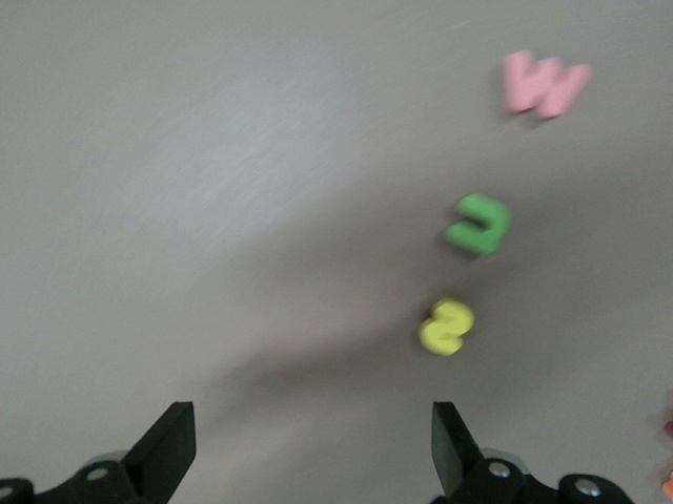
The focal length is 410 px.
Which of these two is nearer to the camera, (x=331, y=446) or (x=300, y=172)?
(x=300, y=172)

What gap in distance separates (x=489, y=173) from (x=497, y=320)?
0.074m

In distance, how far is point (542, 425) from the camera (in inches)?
8.47

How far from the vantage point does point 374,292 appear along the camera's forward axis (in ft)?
0.663

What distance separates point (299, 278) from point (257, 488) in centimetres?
11.9

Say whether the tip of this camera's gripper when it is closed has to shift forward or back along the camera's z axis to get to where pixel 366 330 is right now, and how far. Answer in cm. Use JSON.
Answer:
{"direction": "forward", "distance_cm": 4.1}

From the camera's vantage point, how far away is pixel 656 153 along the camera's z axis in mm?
193

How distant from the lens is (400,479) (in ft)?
0.717

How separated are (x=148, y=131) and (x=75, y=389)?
0.136 meters

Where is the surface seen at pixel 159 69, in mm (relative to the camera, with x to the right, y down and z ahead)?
(-82, -85, 184)

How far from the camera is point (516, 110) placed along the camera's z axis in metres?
0.188

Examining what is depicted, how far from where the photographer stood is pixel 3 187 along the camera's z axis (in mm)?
191

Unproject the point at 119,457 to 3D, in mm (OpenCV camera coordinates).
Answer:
(-116, 106, 213)

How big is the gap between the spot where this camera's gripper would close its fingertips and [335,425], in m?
0.056

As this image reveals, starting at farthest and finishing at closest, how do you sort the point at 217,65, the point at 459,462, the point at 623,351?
the point at 623,351 > the point at 217,65 > the point at 459,462

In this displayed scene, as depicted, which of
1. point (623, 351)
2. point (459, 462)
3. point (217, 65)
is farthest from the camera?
point (623, 351)

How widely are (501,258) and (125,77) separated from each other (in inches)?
7.73

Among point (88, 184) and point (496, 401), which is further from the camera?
point (496, 401)

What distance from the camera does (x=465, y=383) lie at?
0.691 ft

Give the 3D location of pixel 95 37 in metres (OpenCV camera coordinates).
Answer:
(-0.110, -0.099, 0.181)

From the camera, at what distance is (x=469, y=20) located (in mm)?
183

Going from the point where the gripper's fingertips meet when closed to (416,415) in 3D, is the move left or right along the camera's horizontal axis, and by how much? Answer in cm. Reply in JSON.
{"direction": "right", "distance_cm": 5.1}

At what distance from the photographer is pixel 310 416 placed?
0.212m

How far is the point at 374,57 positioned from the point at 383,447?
19.5 cm

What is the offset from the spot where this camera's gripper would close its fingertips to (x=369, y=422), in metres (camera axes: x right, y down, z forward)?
(0.026, 0.025, 0.049)

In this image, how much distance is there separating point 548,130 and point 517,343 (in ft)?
0.347
